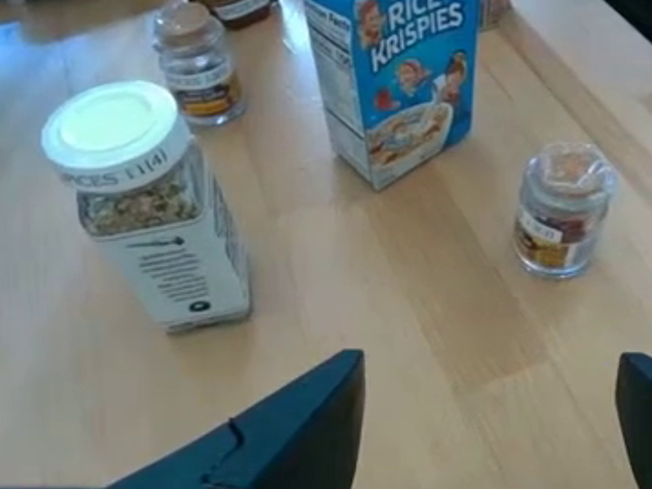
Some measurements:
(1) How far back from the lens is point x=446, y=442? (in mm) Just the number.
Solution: 235
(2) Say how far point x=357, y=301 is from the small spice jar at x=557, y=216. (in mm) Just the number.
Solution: 102
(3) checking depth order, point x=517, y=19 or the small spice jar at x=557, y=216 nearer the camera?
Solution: small spice jar at x=557, y=216
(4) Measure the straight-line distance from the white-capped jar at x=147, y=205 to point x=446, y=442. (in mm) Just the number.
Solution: 146
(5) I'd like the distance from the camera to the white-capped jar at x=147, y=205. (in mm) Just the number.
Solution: 221
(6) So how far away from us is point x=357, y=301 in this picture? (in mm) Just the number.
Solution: 285
